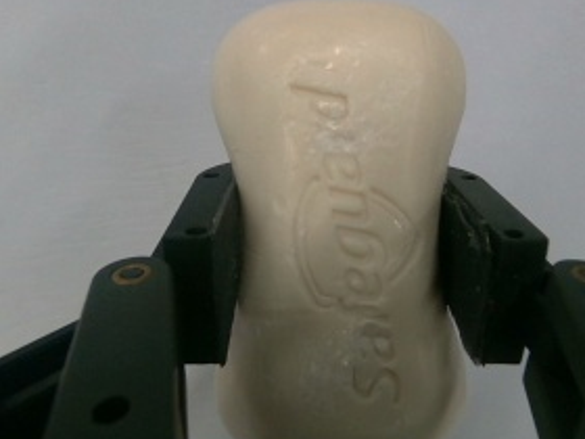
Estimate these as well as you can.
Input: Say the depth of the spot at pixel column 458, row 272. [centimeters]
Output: The spot at pixel column 458, row 272 lies at roughly 8.5 centimetres from the camera.
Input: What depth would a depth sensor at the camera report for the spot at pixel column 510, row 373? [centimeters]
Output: Measured from the camera, the spot at pixel column 510, row 373 is 14.4 centimetres away.
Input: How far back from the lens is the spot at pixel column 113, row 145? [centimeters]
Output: The spot at pixel column 113, row 145 lies at roughly 14.3 centimetres from the camera.
